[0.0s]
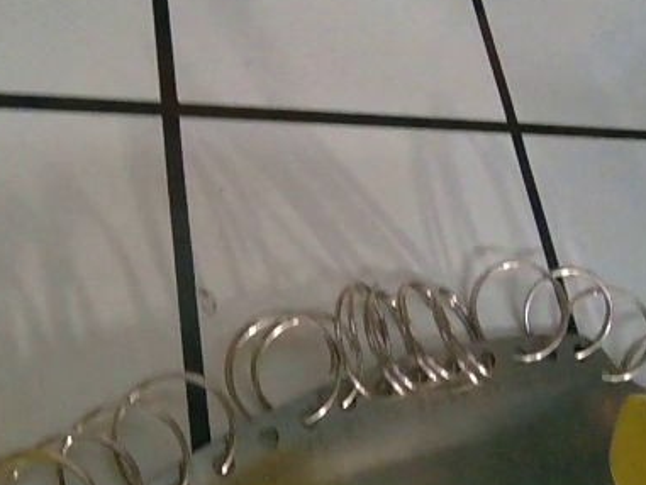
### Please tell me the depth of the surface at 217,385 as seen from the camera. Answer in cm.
13.4 centimetres

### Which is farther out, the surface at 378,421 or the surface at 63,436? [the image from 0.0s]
the surface at 378,421

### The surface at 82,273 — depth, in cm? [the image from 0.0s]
12.9 centimetres

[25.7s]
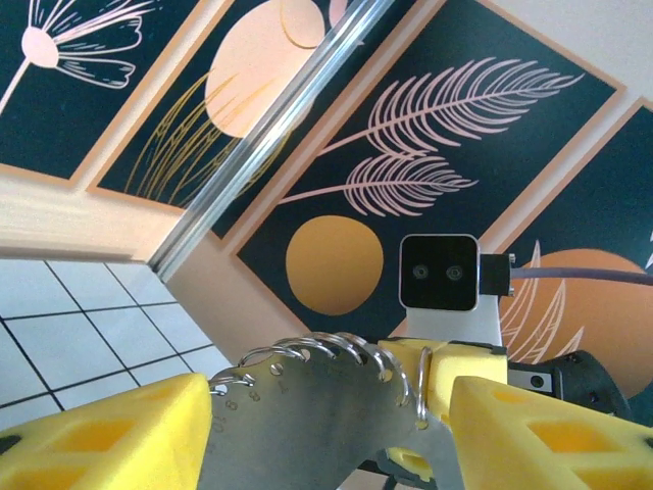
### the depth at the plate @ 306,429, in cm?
12.5 centimetres

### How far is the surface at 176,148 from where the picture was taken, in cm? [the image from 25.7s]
62.9 centimetres

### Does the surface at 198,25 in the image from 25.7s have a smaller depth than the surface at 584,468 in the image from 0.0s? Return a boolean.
false

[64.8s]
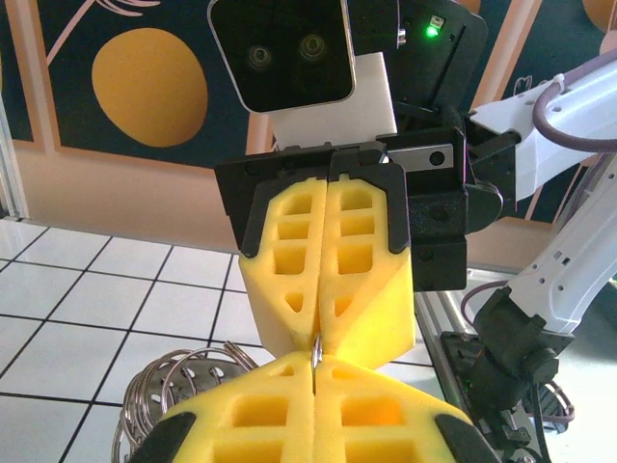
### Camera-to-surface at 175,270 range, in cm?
58.5 centimetres

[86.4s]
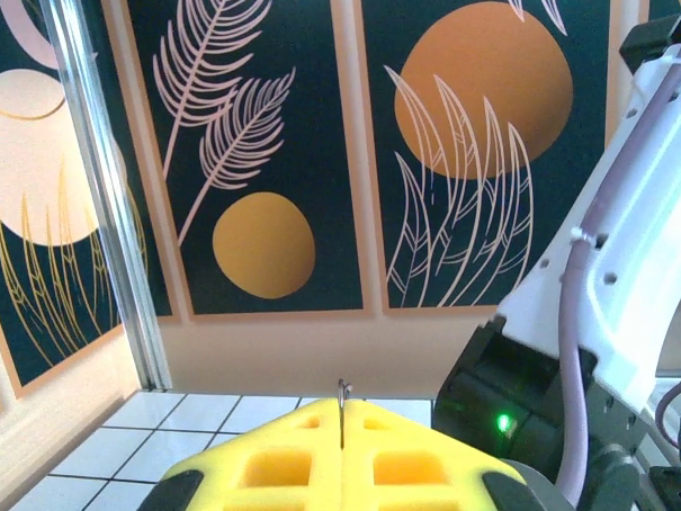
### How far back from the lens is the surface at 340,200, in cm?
68.9 centimetres

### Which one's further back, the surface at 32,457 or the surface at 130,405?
the surface at 130,405

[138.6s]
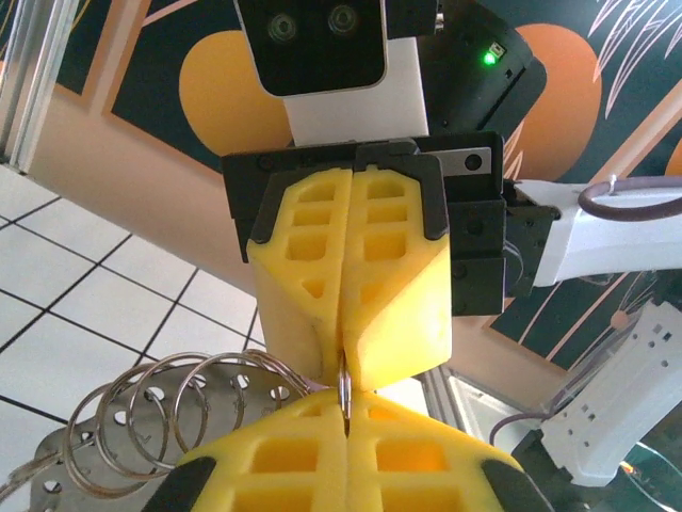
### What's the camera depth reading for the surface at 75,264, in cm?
47.9 centimetres

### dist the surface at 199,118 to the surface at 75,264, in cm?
26.1 centimetres

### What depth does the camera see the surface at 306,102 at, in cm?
15.4 centimetres

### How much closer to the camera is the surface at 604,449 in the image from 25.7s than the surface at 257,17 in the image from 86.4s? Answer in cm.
57.2 centimetres

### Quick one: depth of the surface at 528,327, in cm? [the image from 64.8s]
39.0 centimetres

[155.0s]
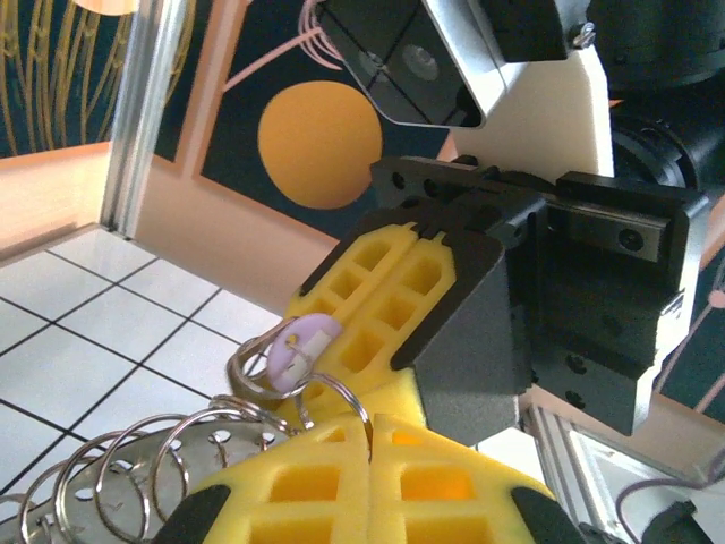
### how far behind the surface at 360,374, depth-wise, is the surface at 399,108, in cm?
2.2 centimetres

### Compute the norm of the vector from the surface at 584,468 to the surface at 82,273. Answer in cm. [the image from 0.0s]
12.1 centimetres

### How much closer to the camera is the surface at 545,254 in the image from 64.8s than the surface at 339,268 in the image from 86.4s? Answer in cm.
32.4 centimetres

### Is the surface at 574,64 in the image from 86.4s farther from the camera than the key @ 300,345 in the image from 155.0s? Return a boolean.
true

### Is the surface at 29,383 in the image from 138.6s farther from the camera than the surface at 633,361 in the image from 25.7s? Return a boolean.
false

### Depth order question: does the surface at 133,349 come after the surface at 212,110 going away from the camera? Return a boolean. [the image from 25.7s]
false

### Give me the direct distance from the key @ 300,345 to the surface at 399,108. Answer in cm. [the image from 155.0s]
7.0 centimetres

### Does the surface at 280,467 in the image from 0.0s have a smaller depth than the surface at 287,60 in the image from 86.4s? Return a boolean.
true

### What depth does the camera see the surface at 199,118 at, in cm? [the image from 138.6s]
60.1 centimetres

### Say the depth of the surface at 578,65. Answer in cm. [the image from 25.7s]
62.1 centimetres

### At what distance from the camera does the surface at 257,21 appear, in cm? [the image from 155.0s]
57.8 centimetres

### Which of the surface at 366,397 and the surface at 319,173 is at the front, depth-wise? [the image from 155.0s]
the surface at 366,397

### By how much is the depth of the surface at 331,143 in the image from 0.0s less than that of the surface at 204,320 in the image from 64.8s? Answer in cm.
34.7 centimetres

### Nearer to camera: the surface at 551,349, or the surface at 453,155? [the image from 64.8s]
the surface at 453,155

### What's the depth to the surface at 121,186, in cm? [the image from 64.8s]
67.4 centimetres

